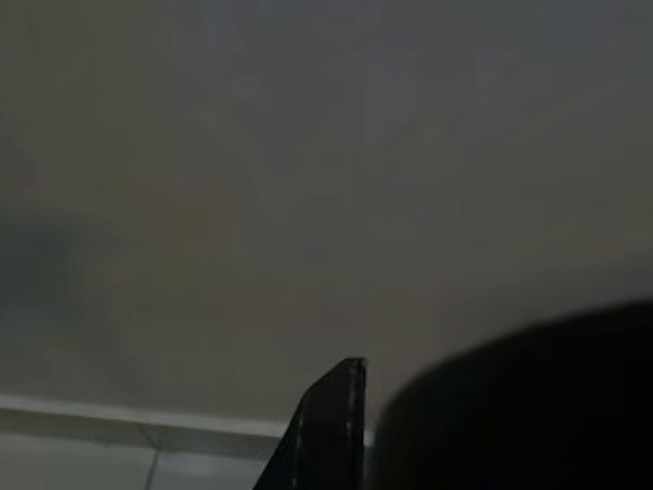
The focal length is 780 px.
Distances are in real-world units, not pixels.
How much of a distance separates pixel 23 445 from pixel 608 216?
71.8cm

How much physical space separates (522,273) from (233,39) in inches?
9.09

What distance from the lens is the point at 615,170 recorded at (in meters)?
0.392

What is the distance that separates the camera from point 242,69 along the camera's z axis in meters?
0.379

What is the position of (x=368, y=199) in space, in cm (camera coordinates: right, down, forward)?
(2.4, -2.6, 44.5)

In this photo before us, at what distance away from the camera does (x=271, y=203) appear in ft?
1.514

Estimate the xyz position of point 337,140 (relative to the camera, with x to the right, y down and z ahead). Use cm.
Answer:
(0.6, -5.5, 40.9)

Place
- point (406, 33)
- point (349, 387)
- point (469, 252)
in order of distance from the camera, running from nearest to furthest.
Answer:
point (349, 387), point (406, 33), point (469, 252)

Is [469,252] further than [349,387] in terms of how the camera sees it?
Yes

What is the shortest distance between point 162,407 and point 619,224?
1.680 ft

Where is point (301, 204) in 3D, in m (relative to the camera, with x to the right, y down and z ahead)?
(-0.014, -0.023, 0.459)

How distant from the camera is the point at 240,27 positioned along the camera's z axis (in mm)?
359

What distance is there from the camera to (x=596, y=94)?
14.03 inches

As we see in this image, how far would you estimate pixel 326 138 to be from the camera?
409 millimetres

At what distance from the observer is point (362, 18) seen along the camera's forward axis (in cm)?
34.4

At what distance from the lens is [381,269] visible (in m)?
0.502

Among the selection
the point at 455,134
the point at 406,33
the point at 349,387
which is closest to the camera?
the point at 349,387

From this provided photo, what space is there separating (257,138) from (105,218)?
13.9 cm

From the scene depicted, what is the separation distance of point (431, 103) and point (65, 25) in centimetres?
17.7

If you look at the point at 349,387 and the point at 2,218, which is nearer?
the point at 349,387

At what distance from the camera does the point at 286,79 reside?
0.380 m

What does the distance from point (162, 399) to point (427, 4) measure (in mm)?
540
